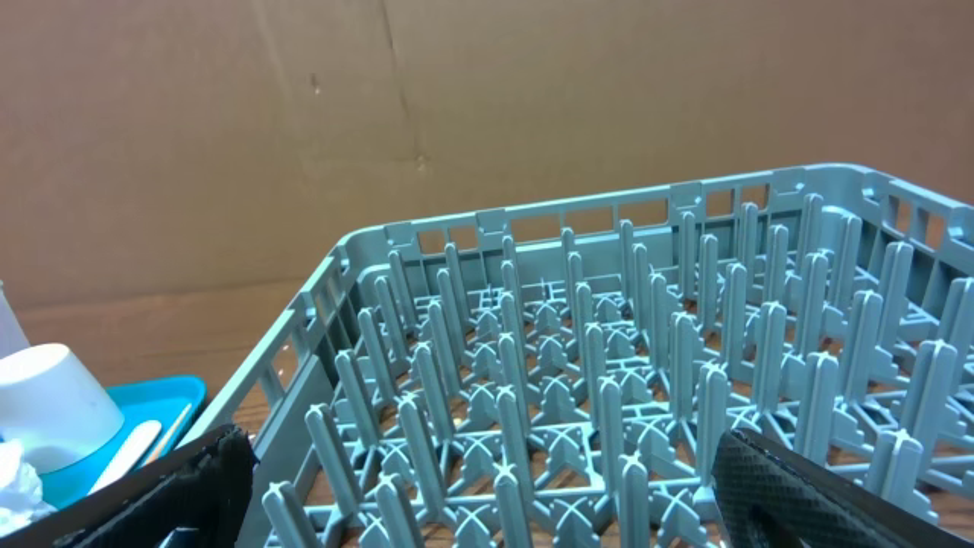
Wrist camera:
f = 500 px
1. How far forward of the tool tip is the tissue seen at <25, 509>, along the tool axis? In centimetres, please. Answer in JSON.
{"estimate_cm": 15.2}
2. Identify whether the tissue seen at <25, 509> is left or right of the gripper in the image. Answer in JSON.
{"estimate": "left"}
